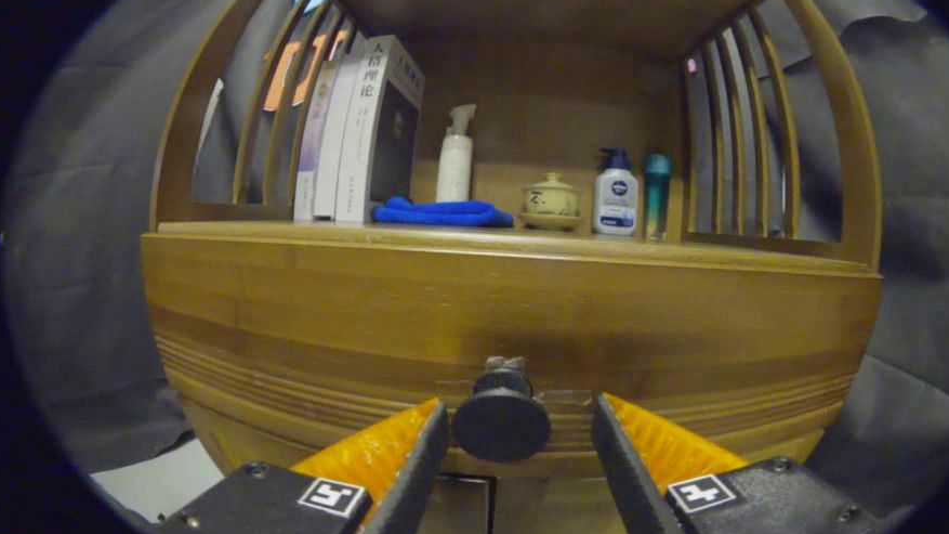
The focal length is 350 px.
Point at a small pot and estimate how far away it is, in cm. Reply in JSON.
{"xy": [548, 198], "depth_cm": 41.9}
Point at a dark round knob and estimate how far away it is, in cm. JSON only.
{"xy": [499, 418], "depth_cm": 10.9}
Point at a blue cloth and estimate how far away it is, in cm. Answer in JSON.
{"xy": [471, 212], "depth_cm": 35.3}
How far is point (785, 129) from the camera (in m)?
0.243
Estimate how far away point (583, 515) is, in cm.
15.2
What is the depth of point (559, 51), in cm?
46.1
